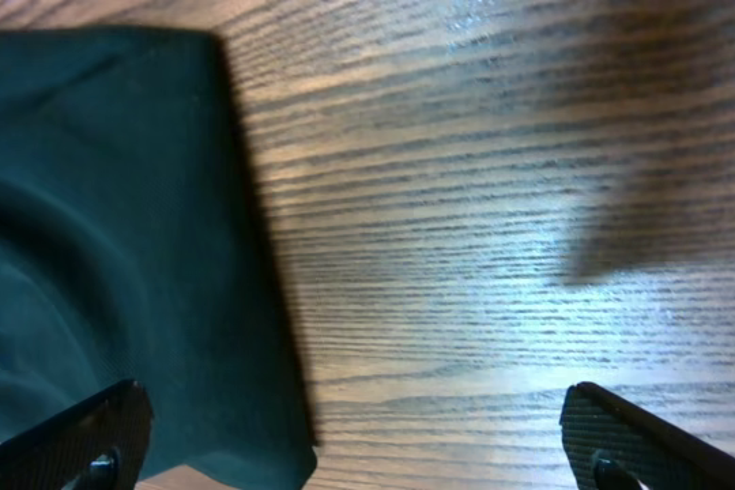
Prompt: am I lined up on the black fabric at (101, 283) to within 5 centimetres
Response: no

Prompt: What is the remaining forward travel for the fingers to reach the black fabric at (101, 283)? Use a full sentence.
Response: The forward offset of the black fabric at (101, 283) from the gripper's fingertips along the gripper's axis is 2.6 inches.

